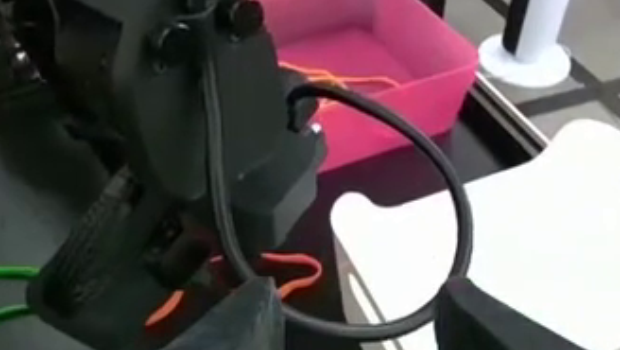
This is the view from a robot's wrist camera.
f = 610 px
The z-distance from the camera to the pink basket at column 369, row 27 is 600 millimetres.
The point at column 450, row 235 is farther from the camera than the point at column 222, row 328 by 310 millimetres.
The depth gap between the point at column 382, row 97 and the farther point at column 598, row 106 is 1434 millimetres.
